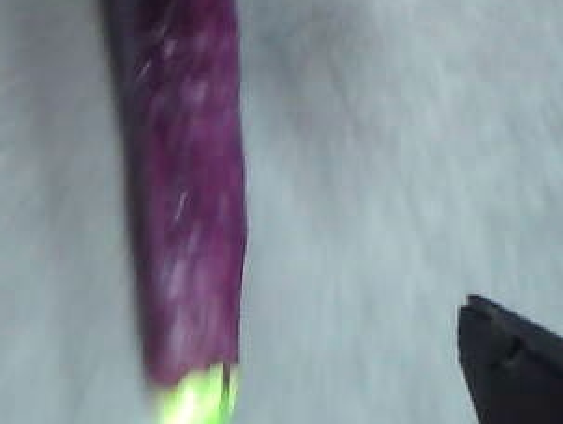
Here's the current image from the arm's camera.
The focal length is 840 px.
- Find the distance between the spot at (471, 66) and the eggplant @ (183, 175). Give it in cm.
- The direct distance between the spot at (471, 66) and the eggplant @ (183, 175) works out to 11.5 cm.
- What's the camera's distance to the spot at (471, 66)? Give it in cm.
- From the lens, the spot at (471, 66) is about 30.2 cm away.
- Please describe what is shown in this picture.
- A long, shiny purple object resembling an eggplant, with a bright yellow-green end, lies on a pale grey surface, and a dark part of what appears to be a gripper is visible at the right edge.
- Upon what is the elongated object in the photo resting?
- On a pale grey surface.
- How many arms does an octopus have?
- An octopus has eight arms.
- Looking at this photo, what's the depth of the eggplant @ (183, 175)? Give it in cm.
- The eggplant @ (183, 175) lies at roughly 25.0 cm from the camera.
